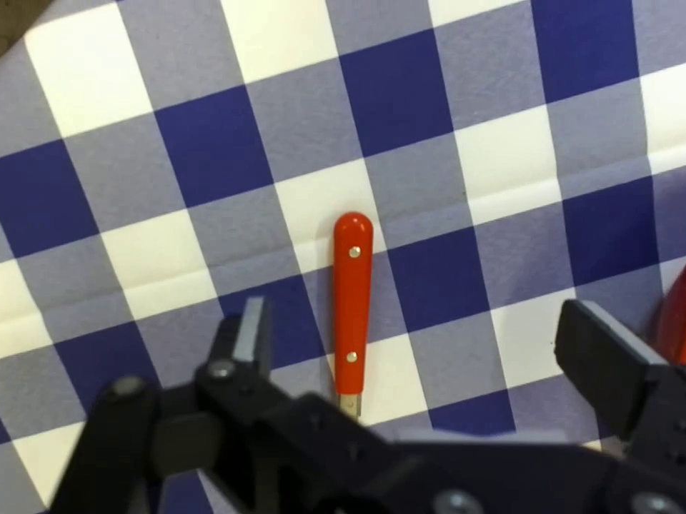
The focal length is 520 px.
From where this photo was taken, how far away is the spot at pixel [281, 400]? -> 10.1 centimetres from the camera.
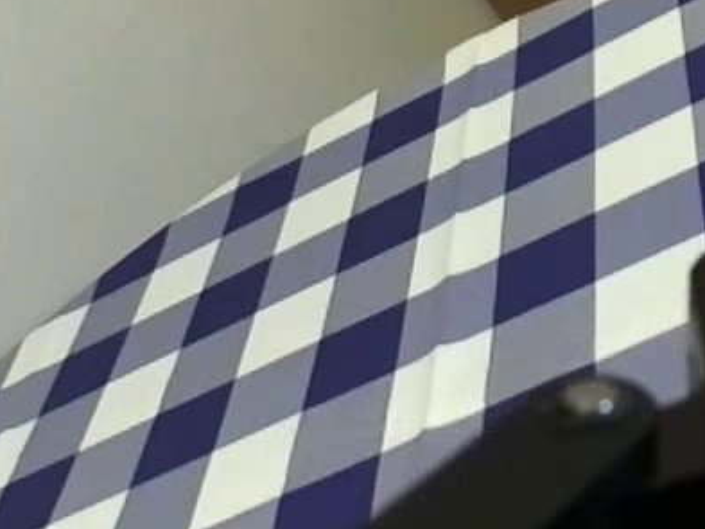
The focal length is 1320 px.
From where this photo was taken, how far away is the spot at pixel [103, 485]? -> 59.9 centimetres from the camera.
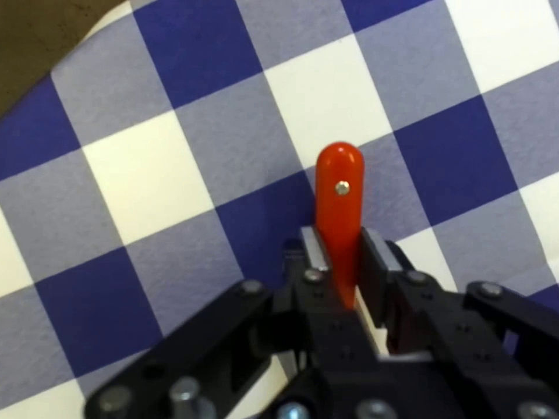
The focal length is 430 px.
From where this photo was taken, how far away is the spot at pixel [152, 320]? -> 18.0 centimetres from the camera.
